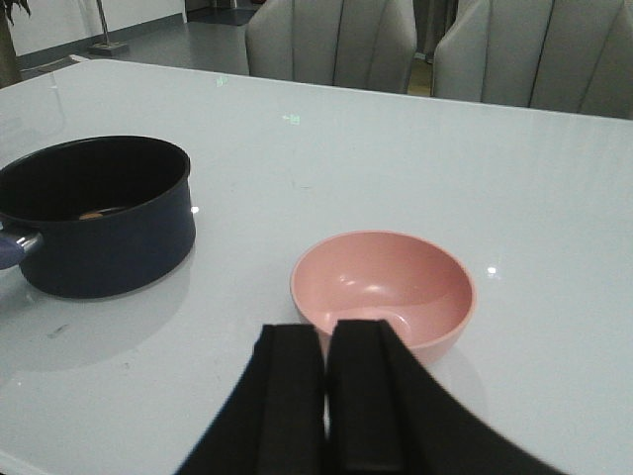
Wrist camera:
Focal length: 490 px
Query: How far away from the viewer does the spot at pixel (498, 180) sit? [cm]
Result: 60.4
Query: Checking: how far is the spot at pixel (72, 414) from my camera right now? [cm]
Result: 33.3
Query: Which sits closer to the camera, the spot at pixel (507, 413) or the spot at pixel (519, 174), in this frame?
Result: spot at pixel (507, 413)
